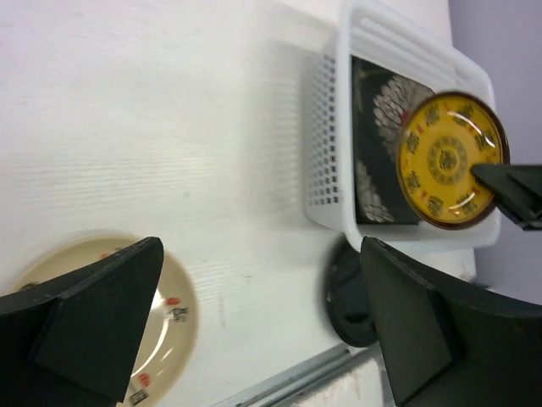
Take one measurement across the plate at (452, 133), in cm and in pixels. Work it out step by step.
True size ~ 14.7 cm
Opposite edges: (430, 223), (471, 95)
Apparent size = sqrt((471 - 430)**2 + (223 - 95)**2) = 134 px
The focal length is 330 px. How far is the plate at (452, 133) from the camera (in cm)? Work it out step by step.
Depth = focal length * true size / apparent size = 330 * 14.7 / 134 = 36.2 cm
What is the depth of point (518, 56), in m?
0.61
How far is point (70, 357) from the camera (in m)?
0.08
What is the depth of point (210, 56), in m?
0.34
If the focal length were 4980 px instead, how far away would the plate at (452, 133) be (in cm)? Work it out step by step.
Depth = focal length * true size / apparent size = 4980 * 14.7 / 134 = 546.3 cm
